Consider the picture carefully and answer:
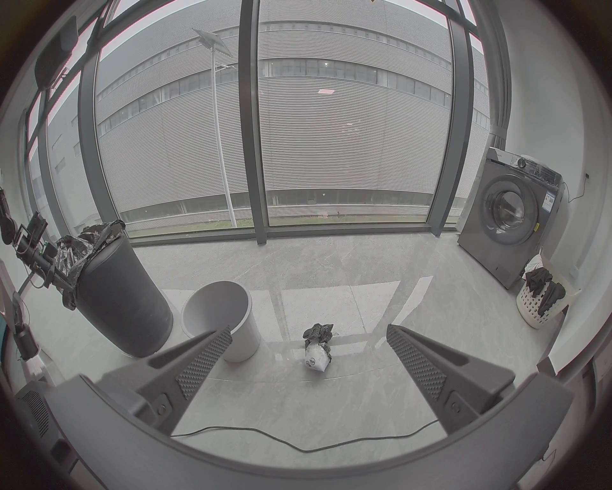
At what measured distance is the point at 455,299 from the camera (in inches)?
27.33

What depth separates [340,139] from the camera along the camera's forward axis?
0.933 m

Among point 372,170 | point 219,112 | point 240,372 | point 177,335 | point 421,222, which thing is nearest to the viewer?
point 240,372

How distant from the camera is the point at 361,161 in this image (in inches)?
40.20

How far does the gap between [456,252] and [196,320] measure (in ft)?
5.590

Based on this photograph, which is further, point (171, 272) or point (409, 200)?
point (409, 200)

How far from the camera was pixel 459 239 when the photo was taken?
3.642 ft

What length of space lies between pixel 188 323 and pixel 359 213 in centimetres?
124.3

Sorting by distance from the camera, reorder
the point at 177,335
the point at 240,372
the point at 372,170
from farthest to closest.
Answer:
the point at 372,170 > the point at 177,335 > the point at 240,372

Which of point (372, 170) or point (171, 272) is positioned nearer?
point (171, 272)

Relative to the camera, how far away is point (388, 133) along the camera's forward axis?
3.007 feet

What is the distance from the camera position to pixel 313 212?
121.4cm

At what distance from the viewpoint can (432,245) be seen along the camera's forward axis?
1134 mm

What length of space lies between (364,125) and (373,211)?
640mm

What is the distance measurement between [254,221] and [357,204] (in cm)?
75.9

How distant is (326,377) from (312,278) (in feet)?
1.612

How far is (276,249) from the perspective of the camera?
109.3 centimetres

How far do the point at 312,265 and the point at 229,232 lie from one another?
70.7 centimetres

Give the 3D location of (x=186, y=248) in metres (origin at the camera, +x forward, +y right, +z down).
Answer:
(1.094, -0.919, 0.021)

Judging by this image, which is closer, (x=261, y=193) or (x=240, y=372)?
(x=240, y=372)

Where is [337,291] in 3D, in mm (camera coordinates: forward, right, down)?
(799, 152, 224)

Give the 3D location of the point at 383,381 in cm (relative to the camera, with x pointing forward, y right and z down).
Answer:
(44.2, 26.7, 46.8)

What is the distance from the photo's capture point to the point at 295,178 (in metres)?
1.052
